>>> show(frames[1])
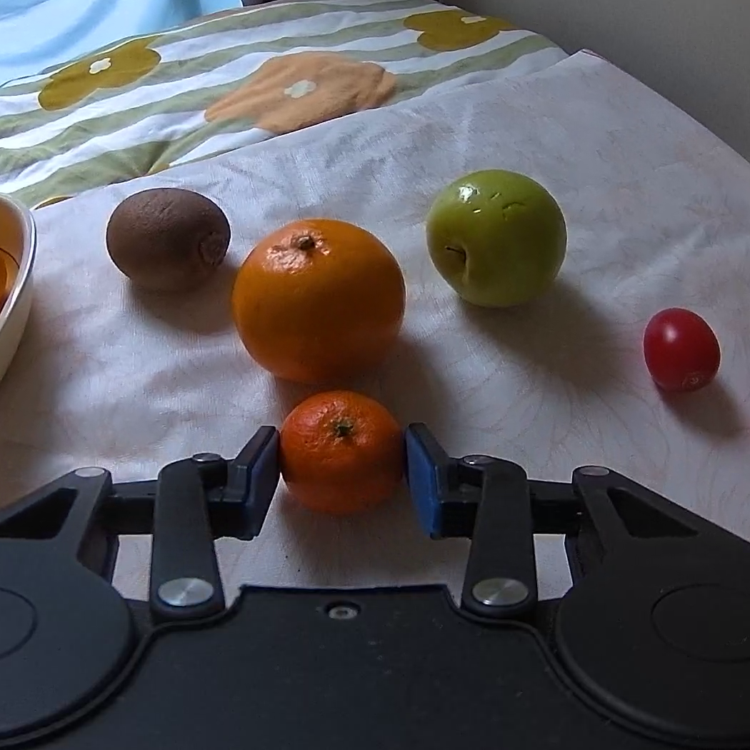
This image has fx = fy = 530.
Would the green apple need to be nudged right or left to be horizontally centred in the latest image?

left

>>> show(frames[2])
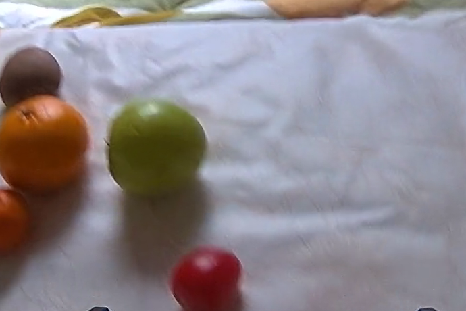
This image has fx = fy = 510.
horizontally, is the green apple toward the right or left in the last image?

left

